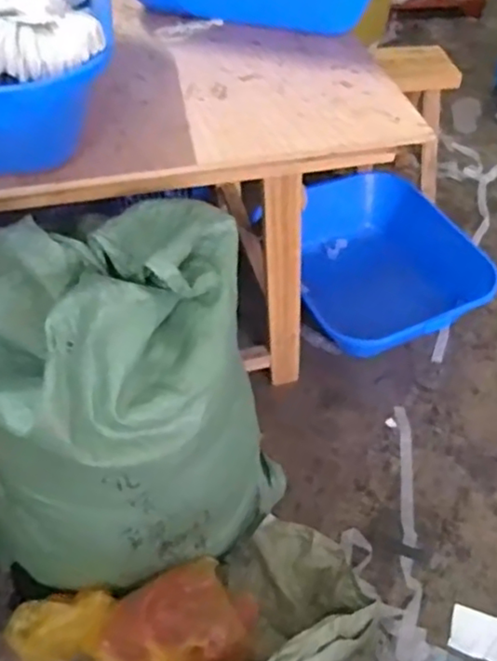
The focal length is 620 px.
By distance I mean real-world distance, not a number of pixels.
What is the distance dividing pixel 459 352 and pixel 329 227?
0.57 m

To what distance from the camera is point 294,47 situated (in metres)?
1.21

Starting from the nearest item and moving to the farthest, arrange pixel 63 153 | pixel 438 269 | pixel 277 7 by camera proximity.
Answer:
pixel 63 153 → pixel 277 7 → pixel 438 269

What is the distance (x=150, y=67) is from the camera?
1.12m

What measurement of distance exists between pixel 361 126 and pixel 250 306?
2.170 ft

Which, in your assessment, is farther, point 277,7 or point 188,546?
point 277,7

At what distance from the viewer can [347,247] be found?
1890 mm

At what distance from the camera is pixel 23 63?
0.79m

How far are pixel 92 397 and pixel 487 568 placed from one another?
88.1 cm

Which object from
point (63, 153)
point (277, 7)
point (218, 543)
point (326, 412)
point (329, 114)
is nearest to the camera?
point (63, 153)

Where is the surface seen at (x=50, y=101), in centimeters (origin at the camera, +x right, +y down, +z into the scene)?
(-24.4, -29.0, 82.3)

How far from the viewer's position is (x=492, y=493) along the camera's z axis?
1332 millimetres

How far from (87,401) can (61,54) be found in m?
0.43

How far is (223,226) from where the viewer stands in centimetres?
98.1

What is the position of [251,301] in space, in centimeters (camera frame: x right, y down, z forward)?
(1.6, -7.5, 159.1)

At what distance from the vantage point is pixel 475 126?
2419 mm

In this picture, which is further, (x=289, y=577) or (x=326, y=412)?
(x=326, y=412)

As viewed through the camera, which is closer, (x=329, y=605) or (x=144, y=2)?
(x=329, y=605)

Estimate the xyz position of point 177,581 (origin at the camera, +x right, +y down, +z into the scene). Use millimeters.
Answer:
(-109, 409, 1036)

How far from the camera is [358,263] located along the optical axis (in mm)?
1896

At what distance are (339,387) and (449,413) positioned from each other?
300 mm

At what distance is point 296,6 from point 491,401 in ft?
3.37

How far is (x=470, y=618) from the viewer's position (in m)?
1.13
